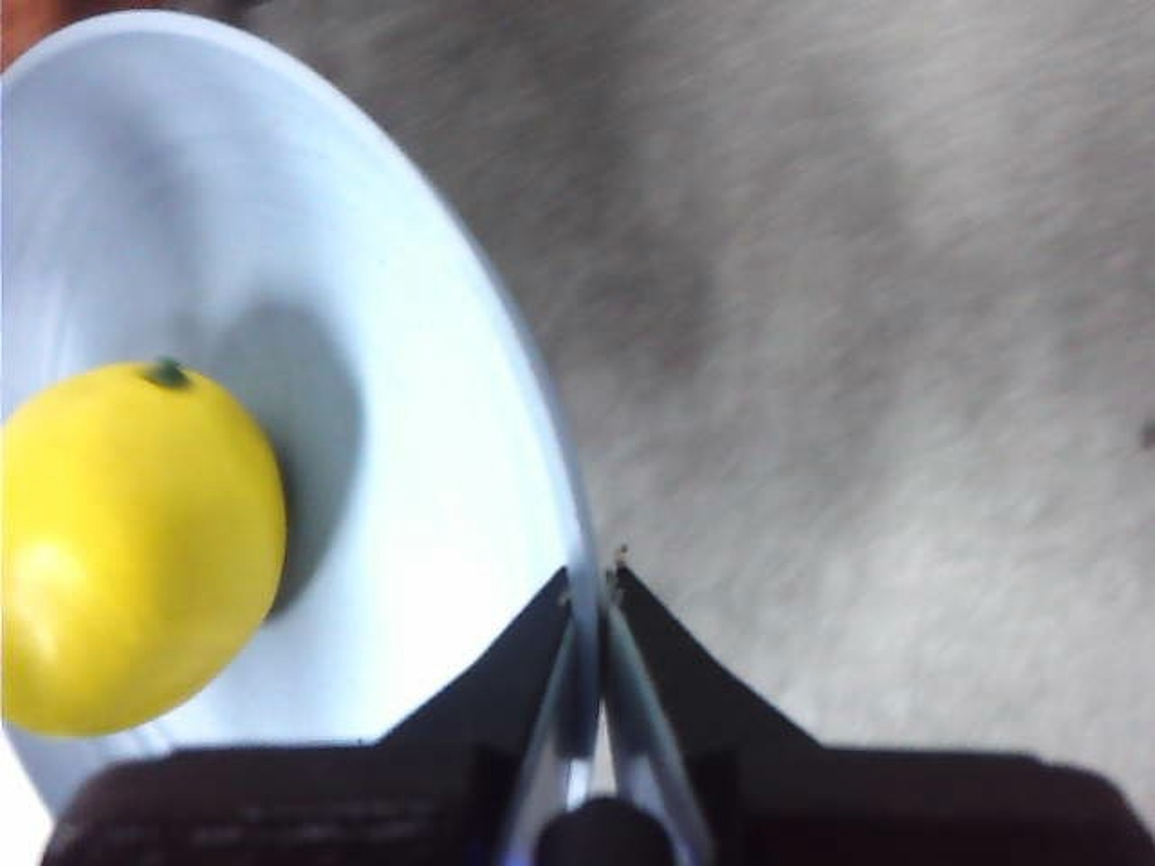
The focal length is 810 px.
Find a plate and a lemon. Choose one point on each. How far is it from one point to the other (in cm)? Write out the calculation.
Plate: at (210, 215), depth ≈ 17.2 cm
Lemon: at (141, 515), depth ≈ 15.0 cm
Offset in the image plane ≈ 6.1 cm
Depth offset = 17.2 − 15.0 = 2.2 cm
Total distance = √(offset in the image plane² + depth offset²) = √(6.1² + 2.2²) = 6.5 cm
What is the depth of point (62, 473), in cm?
14.8
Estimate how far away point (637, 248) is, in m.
0.208
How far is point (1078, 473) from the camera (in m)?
0.161
